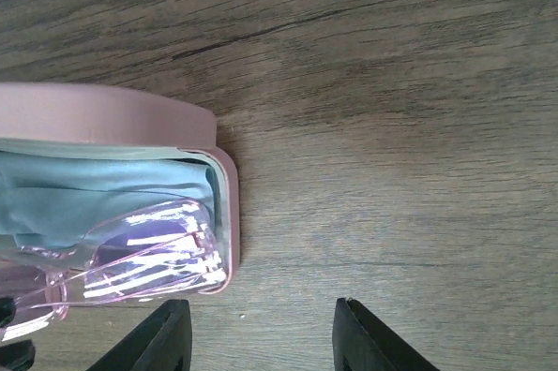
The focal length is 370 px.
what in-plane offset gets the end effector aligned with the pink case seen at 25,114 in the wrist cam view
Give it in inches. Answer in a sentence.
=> Move 2.3 inches to the left and 2.0 inches up to align with the pink case seen at 25,114.
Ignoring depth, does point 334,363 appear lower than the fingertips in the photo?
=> Yes.
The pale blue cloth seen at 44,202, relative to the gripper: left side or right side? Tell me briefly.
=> left
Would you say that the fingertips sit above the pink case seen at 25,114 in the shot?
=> No.
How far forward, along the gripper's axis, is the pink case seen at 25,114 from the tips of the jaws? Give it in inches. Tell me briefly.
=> The pink case seen at 25,114: 0.7 inches.
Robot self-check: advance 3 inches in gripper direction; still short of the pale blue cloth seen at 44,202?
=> yes
